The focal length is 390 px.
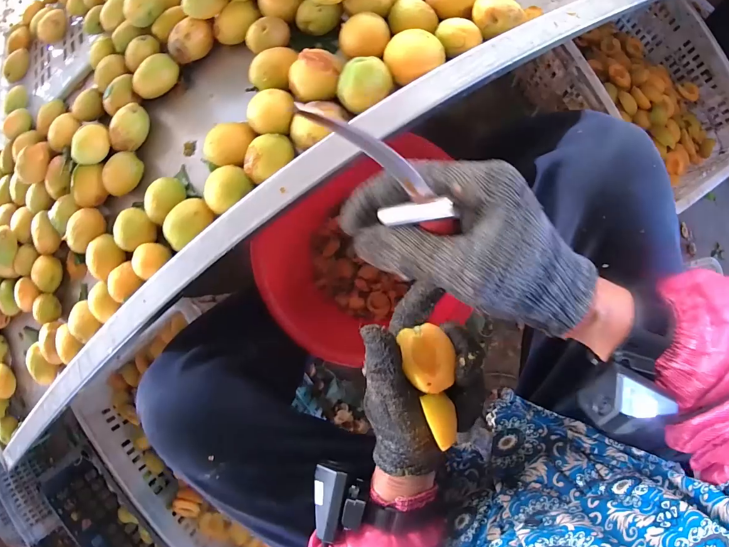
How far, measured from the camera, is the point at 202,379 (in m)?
0.284

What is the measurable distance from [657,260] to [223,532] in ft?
2.590

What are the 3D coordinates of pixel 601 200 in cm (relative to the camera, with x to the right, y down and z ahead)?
(17.2, -5.4, 24.1)

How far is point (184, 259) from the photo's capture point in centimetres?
29.0

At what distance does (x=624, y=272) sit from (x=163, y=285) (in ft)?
1.205

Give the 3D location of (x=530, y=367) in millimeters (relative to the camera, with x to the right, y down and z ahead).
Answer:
(160, 92, 345)

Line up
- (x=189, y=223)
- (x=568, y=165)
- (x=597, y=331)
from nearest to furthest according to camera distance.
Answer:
1. (x=597, y=331)
2. (x=568, y=165)
3. (x=189, y=223)

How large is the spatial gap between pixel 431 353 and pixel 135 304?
253 millimetres

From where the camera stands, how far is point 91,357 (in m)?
0.302

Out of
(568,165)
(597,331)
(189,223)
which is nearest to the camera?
(597,331)

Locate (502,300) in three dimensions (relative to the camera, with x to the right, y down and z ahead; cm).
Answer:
(6.4, 1.3, 17.2)

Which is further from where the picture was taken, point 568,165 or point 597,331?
point 568,165

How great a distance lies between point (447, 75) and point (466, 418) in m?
0.261

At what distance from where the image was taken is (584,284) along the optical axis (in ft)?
0.583

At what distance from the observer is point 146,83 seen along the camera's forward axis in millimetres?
315

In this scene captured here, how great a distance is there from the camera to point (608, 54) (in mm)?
567

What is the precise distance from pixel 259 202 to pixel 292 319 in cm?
25.1

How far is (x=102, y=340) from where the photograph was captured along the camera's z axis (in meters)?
0.303

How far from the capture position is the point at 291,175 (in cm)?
27.9

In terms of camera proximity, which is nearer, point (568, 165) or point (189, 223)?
point (568, 165)

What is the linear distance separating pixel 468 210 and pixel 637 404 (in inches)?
5.59

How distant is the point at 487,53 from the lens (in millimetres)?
261
